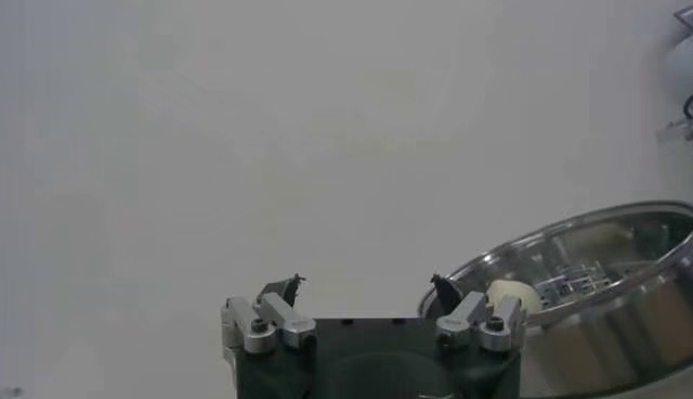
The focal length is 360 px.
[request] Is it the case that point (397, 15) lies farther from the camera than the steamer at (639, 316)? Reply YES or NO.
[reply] YES
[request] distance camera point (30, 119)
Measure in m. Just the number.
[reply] 0.660
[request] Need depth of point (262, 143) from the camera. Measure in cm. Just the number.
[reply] 71.7
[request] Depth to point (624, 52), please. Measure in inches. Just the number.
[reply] 33.0
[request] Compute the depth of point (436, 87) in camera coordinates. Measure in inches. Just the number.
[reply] 30.3
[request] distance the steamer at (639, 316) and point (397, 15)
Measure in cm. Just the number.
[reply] 71.2
